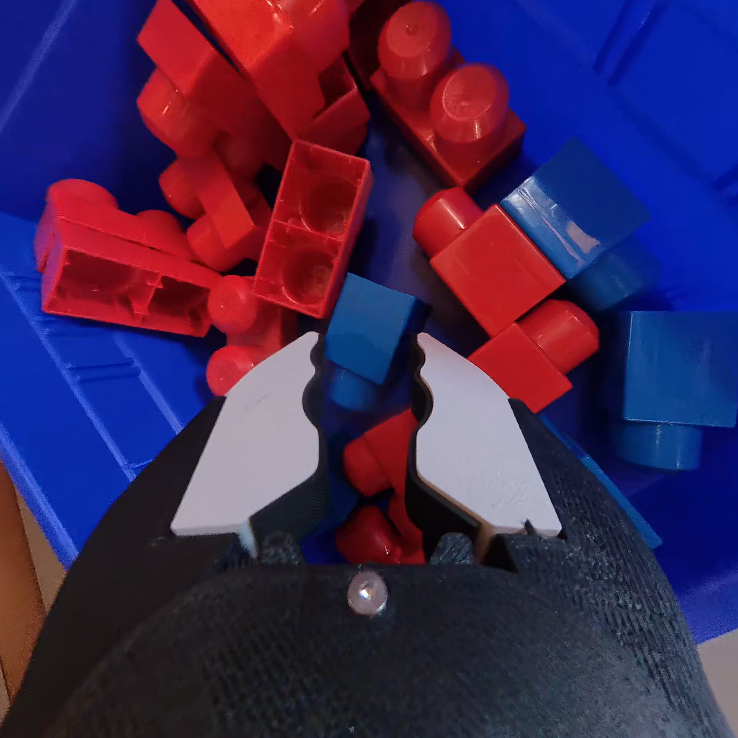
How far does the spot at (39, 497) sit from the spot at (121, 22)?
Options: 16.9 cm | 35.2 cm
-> 16.9 cm
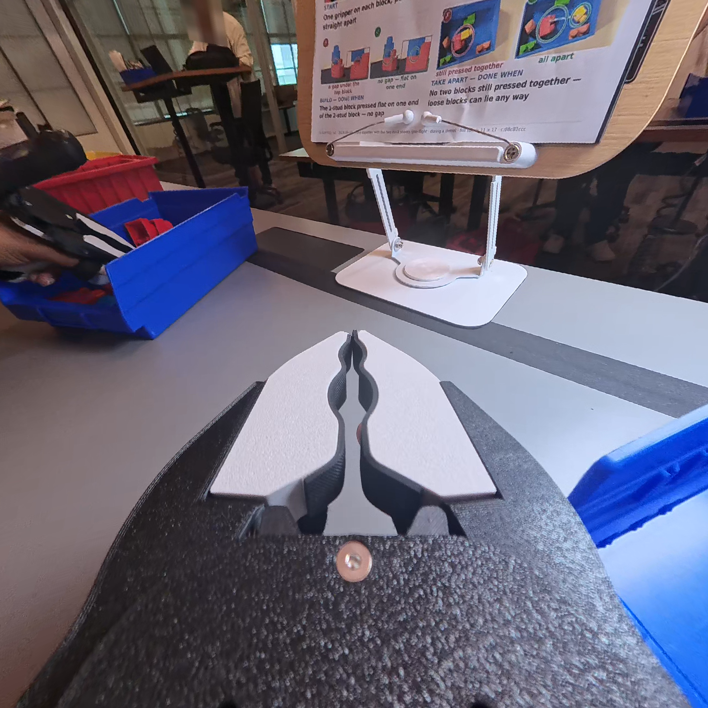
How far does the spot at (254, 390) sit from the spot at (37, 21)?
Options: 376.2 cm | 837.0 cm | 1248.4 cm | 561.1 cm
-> 837.0 cm
